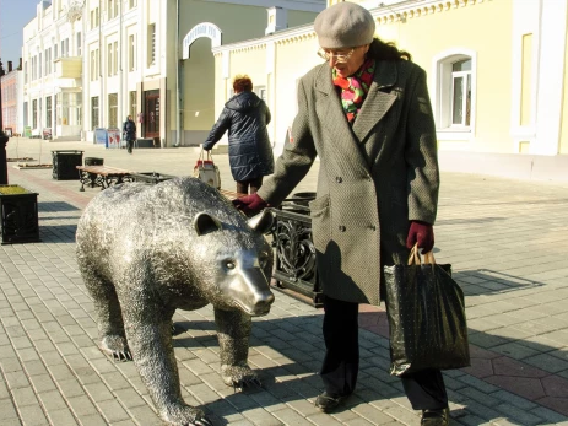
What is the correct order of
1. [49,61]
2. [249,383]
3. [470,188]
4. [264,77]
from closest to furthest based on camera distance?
[249,383]
[470,188]
[264,77]
[49,61]

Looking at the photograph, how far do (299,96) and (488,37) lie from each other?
1329 cm

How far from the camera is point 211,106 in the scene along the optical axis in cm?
3370

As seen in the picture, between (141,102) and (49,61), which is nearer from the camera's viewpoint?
(141,102)

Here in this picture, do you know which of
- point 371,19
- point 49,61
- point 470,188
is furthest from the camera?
point 49,61

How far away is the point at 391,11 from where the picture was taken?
705 inches

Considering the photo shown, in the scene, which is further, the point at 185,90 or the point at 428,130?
the point at 185,90

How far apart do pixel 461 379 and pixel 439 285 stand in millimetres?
1118

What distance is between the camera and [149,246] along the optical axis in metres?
3.16

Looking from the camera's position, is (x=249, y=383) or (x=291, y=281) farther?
(x=291, y=281)

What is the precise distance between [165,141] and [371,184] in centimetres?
3094

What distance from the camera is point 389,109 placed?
3057mm

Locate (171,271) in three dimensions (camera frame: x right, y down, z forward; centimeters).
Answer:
(-54, 28, 312)

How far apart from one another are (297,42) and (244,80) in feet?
52.6

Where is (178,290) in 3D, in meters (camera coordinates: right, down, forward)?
(-0.52, 0.38, 3.16)

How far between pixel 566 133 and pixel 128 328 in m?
12.7

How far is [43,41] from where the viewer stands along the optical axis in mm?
56140

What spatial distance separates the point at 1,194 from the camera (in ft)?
26.2

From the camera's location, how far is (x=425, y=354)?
2939 mm

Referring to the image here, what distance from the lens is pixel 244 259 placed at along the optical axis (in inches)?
114

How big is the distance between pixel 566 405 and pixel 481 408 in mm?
445

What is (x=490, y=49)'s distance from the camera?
15.4 m

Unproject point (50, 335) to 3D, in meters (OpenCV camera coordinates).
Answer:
(-1.64, 0.86, 4.53)
